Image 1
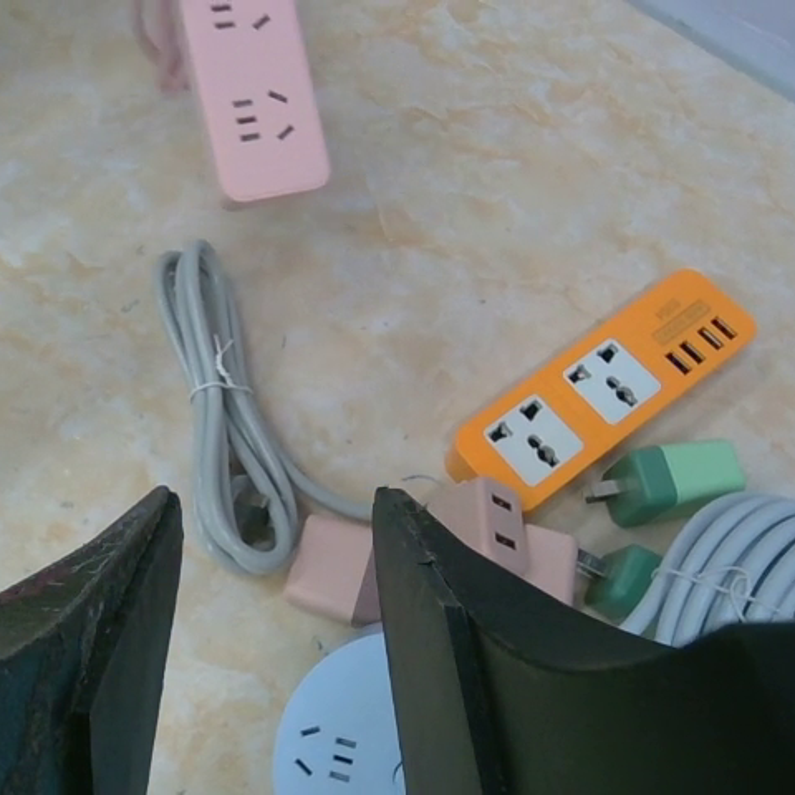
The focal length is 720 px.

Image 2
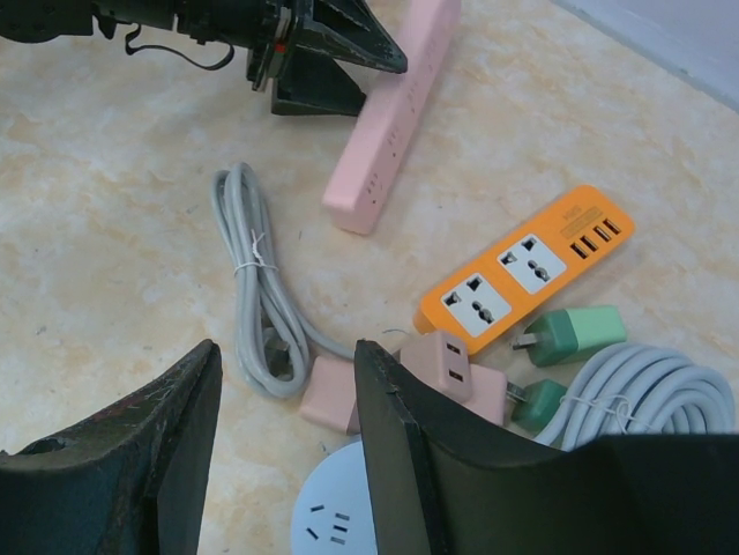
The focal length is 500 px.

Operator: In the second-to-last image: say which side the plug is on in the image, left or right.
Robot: right
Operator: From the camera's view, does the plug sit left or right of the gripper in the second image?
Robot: right
